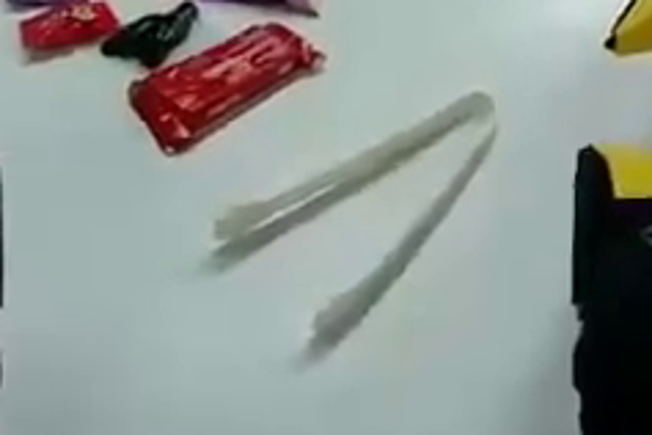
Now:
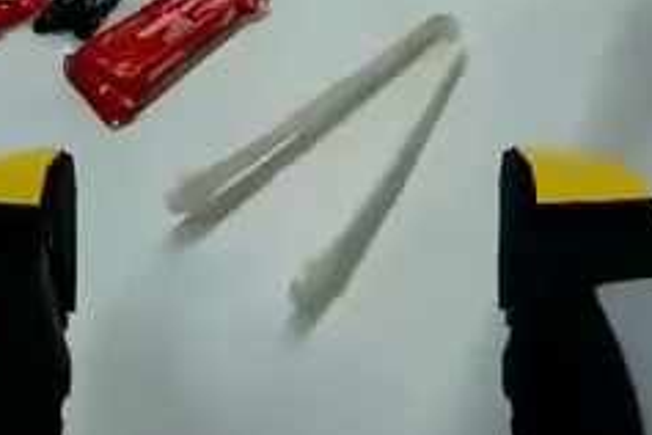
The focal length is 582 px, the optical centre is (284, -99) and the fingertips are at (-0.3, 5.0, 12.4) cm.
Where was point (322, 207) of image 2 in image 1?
[351, 250]
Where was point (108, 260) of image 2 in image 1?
[147, 274]
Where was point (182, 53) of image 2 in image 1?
[241, 96]
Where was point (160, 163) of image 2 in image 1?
[209, 193]
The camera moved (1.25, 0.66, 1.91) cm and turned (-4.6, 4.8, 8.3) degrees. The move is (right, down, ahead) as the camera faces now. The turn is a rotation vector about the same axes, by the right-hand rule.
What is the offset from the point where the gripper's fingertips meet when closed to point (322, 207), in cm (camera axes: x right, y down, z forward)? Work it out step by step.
Match in image 1: (351, 250)
Lens distortion: too large to triangulate
Estimated depth ≈ 16.4 cm
Right of the camera ≈ 1.2 cm
Down from the camera ≈ 9.6 cm
From the fingertips = (right, down, depth) - fingertips = (1.2, 9.6, 16.4) - (-0.3, 5.0, 12.4) = (1.5, 4.6, 4.0) cm
Between the fingers? no
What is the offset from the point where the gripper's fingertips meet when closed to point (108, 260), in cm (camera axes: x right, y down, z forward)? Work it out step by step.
Match in image 1: (147, 274)
Lens distortion: too large to triangulate
Estimated depth ≈ 14.0 cm
Right of the camera ≈ -5.1 cm
Down from the camera ≈ 10.4 cm
From the fingertips = (right, down, depth) - fingertips = (-5.1, 10.4, 14.0) - (-0.3, 5.0, 12.4) = (-4.8, 5.4, 1.6) cm
Between the fingers? no
